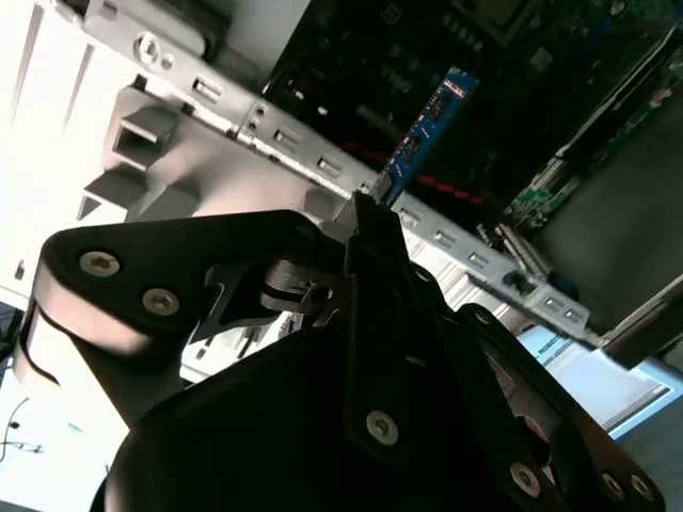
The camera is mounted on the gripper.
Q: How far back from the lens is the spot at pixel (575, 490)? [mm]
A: about 85 mm
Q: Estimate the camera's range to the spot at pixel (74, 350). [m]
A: about 0.071 m
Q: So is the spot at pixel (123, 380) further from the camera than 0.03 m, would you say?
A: yep
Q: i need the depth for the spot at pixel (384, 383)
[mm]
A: about 74 mm
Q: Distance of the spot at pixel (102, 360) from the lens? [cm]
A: about 7.2 cm
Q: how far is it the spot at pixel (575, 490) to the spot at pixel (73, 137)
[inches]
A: about 16.1 in
